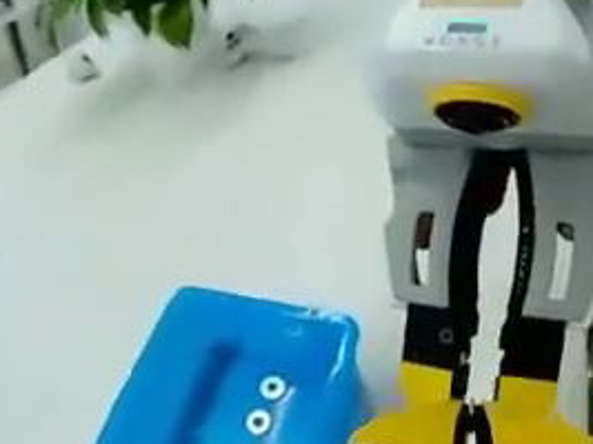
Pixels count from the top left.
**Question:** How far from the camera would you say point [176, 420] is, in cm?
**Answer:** That's 26.9 cm.

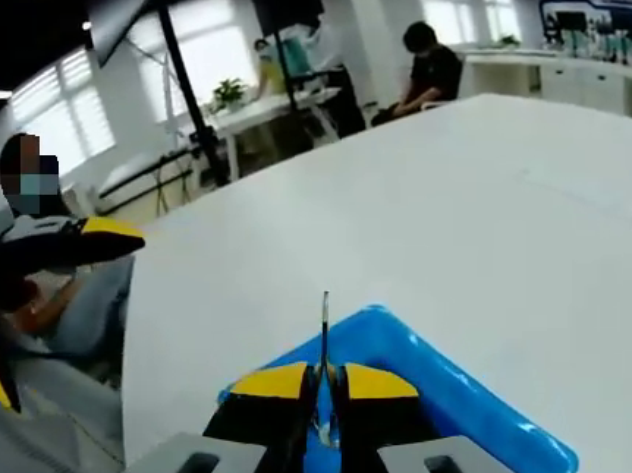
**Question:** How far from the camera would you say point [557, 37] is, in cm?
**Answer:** That's 327.9 cm.

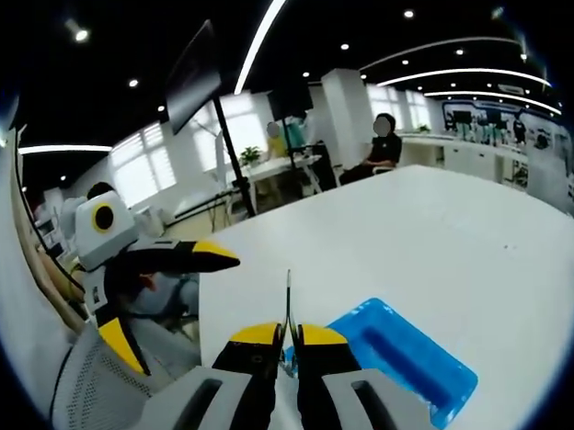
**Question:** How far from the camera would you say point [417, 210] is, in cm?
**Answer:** That's 45.6 cm.

